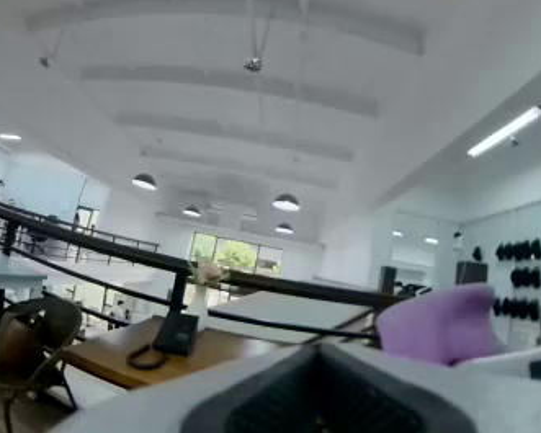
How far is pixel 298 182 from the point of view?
6616mm

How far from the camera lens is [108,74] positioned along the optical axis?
4132mm

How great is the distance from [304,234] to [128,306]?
611.2cm

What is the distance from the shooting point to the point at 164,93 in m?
4.651

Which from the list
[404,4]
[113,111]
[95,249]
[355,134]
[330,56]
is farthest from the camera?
[113,111]

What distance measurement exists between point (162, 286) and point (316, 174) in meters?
6.080

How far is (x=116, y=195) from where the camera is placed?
22.355 feet

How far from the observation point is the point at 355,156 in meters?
5.084

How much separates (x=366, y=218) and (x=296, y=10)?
11.277ft

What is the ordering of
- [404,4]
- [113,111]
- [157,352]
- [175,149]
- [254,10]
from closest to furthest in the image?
1. [157,352]
2. [404,4]
3. [254,10]
4. [113,111]
5. [175,149]

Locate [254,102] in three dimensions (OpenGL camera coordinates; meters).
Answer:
(-0.339, 2.146, -4.450)

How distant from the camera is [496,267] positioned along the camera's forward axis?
2819 mm

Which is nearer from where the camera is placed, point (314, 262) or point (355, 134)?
point (355, 134)

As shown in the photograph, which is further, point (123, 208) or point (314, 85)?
point (123, 208)

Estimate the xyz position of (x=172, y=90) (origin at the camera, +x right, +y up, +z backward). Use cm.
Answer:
(-196.0, 245.4, -451.0)

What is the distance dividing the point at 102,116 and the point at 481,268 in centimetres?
762.0

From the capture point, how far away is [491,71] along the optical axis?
1.187 metres

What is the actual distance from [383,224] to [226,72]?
3.736 m

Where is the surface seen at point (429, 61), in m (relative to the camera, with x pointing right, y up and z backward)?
(1.694, 1.764, -2.149)

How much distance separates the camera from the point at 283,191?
701.3 cm

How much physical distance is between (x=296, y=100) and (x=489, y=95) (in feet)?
10.045

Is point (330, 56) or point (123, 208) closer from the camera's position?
point (330, 56)

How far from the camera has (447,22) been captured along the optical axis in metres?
1.757
